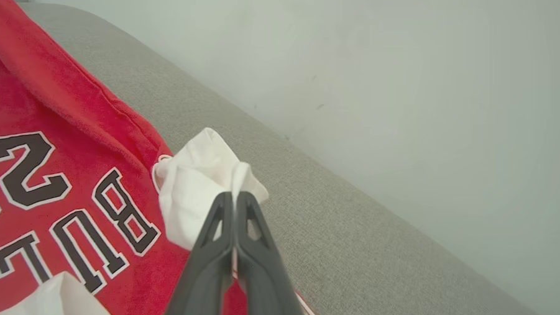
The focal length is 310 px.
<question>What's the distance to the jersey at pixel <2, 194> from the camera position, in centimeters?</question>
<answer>17.6 centimeters</answer>
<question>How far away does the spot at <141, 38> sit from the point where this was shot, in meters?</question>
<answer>0.707 meters</answer>
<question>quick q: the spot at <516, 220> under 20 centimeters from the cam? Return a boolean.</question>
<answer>false</answer>
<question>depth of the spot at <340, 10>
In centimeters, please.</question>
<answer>46.3 centimeters</answer>
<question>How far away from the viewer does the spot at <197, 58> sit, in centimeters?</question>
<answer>63.2 centimeters</answer>
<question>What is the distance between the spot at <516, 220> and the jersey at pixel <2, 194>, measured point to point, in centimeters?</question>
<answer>55.8 centimeters</answer>
